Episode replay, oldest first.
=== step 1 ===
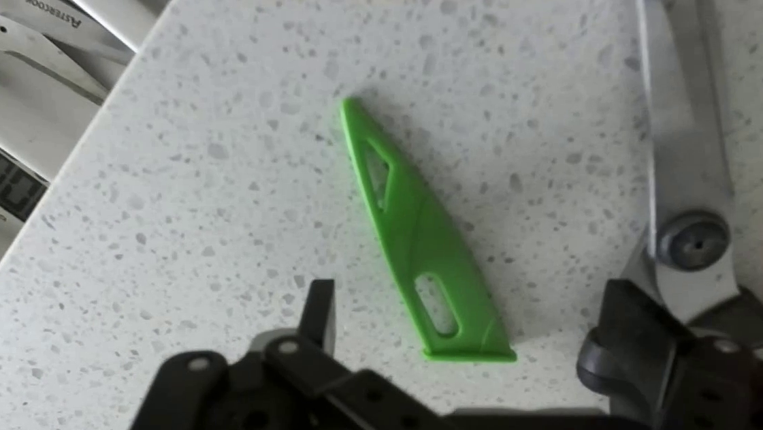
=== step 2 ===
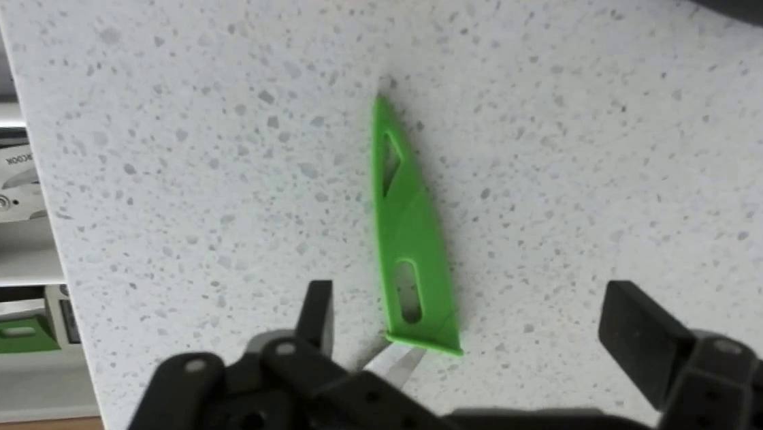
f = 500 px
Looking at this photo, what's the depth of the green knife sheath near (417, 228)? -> Depth: 0.182 m.
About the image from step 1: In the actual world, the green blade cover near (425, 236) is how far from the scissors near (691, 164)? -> That's roughly 0.076 m.
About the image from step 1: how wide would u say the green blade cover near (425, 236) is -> Close to 0.024 m.
